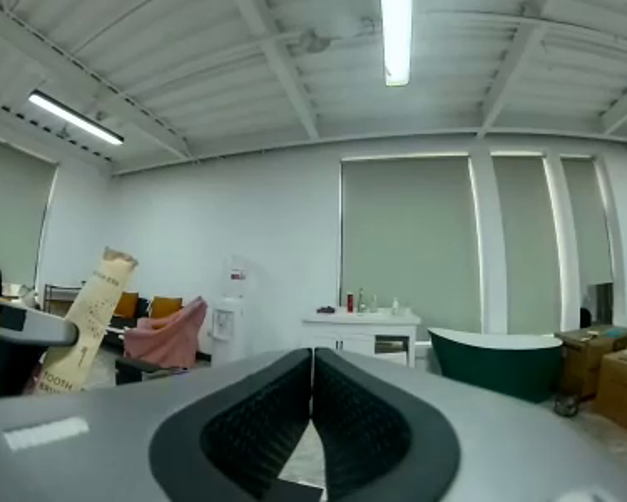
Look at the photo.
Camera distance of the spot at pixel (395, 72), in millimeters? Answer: 1476mm
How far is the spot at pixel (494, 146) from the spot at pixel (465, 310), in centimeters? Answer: 187.1cm
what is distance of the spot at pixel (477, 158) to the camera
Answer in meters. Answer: 2.399m
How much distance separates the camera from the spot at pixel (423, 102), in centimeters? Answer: 217.9cm
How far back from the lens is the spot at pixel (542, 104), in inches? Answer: 72.5in
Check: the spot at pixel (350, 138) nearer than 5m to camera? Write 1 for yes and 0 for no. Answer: 1
